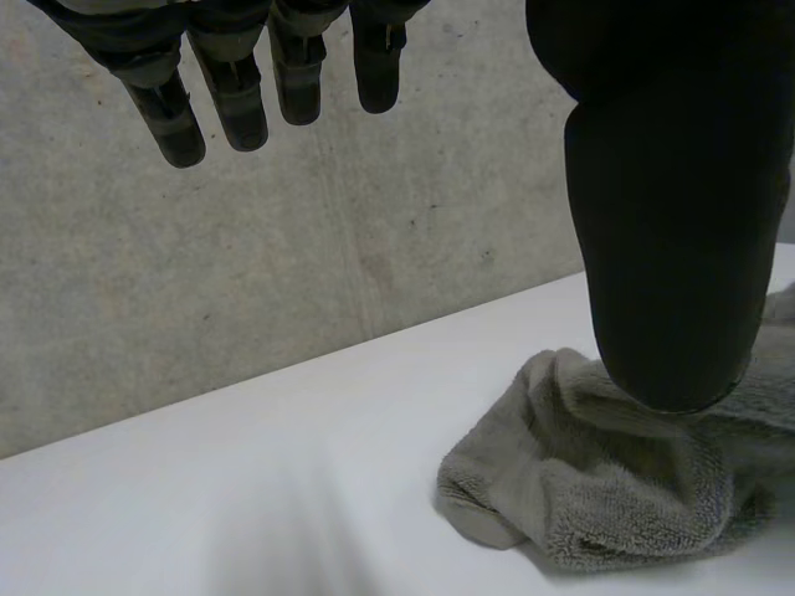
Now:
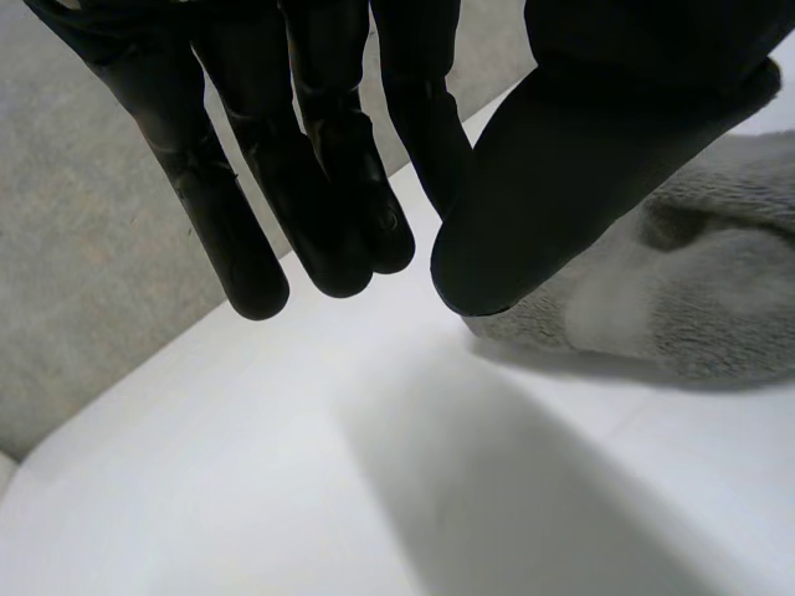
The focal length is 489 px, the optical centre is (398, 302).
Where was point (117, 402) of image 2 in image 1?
[59, 463]
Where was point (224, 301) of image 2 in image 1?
[208, 391]
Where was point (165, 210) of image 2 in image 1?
[193, 291]
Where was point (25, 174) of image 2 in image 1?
[84, 219]
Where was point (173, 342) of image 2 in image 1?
[142, 415]
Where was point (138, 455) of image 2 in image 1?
[68, 540]
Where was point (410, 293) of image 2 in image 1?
[407, 465]
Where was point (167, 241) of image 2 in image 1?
[181, 318]
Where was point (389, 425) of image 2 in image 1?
out of view
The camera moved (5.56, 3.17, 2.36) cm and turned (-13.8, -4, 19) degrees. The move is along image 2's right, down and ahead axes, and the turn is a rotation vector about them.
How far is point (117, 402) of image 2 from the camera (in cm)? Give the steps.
In image 1: (59, 463)
Lens distortion: small
Without the rotation = (59, 463) rotated by (13.8, 4, -19) degrees = (172, 422)
Parallax in x = 172 - 117 = 55 px
Pixels from centre = 172 - 398 = -226 px
Depth = (focal length × move right - pixels from centre × move ahead) / parallax = (489 × 5.56 - (-226) × 2.36) / 55 = (2718.84 - (-533.36)) / 55 = 3252.2 / 55 = 59.1 cm
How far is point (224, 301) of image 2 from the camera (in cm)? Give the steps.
In image 1: (208, 391)
Lens distortion: small
Without the rotation = (208, 391) rotated by (13.8, 4, -19) degrees = (269, 322)
Parallax in x = 269 - 224 = 45 px
Pixels from centre = 269 - 398 = -129 px
Depth = (focal length × move right - pixels from centre × move ahead) / parallax = (489 × 5.56 - (-129) × 2.36) / 45 = (2718.84 - (-304.44)) / 45 = 3023.28 / 45 = 67.2 cm
